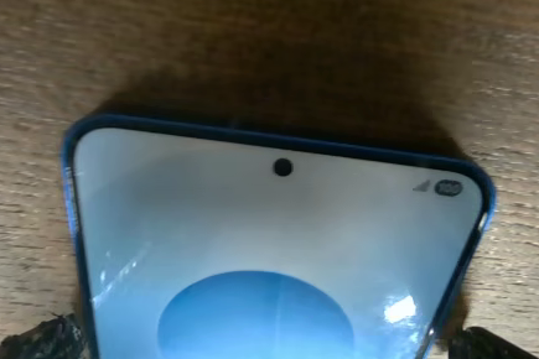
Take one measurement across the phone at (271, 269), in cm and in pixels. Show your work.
Physical size ≈ 7.7 cm
Edges: (79, 269), (465, 269)
Size in the image = 465 − 79 = 386 px
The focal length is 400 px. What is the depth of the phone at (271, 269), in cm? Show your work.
Depth = focal length × physical size ÷ size in the image = 400 × 7.7 ÷ 386 = 8.0 cm
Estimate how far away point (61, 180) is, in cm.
8.0
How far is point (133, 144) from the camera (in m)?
0.068
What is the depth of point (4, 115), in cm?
7.4
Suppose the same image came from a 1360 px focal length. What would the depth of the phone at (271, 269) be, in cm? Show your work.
Depth = focal length × physical size ÷ size in the image = 1360 × 7.7 ÷ 386 = 27.1 cm
